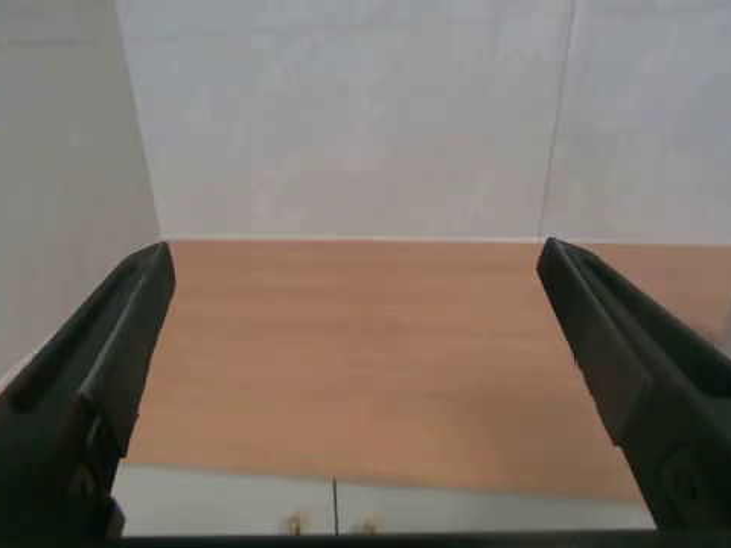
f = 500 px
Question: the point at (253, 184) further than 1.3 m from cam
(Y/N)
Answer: N

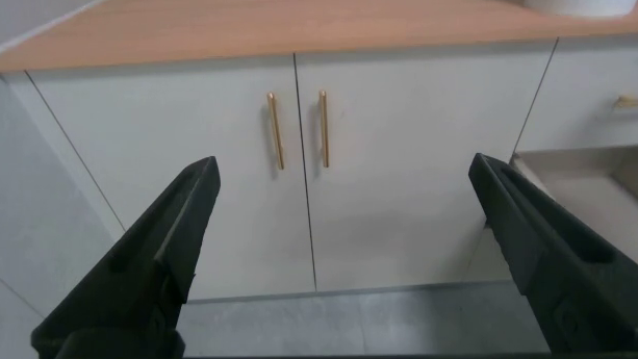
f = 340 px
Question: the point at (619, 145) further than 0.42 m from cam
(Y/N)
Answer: Y

